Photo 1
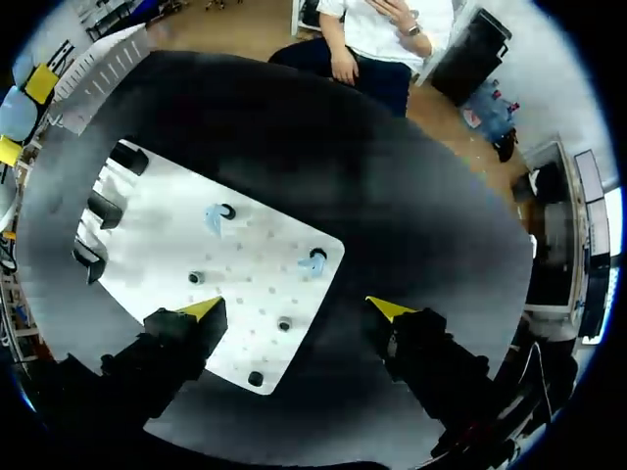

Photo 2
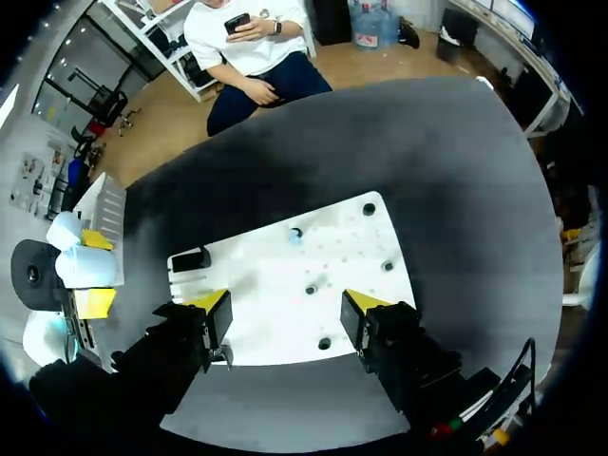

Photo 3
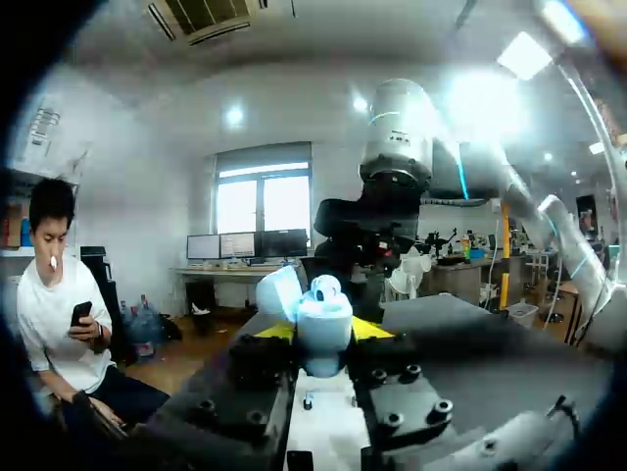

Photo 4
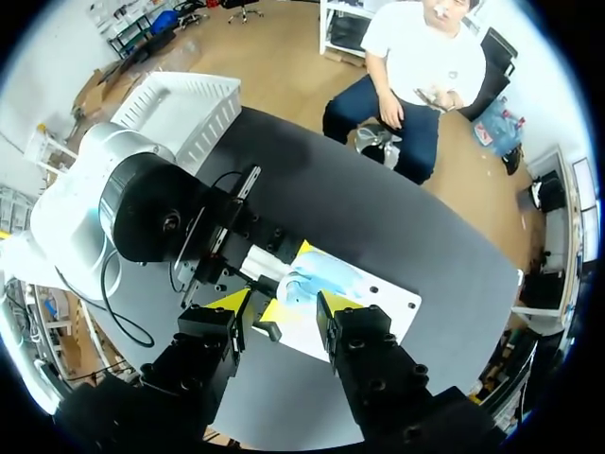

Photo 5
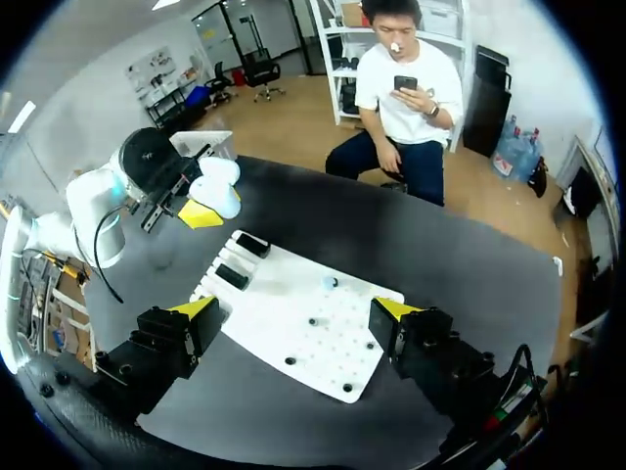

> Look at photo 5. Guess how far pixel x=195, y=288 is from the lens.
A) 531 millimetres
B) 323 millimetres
B
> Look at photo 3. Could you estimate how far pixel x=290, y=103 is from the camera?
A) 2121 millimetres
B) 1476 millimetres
A
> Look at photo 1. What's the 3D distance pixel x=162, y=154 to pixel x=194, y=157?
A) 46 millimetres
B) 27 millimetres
A
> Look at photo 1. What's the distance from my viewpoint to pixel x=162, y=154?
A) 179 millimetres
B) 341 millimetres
A
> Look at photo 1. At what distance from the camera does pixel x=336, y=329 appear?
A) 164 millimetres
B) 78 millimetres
A
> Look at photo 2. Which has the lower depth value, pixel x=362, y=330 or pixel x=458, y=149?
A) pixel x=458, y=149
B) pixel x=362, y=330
B
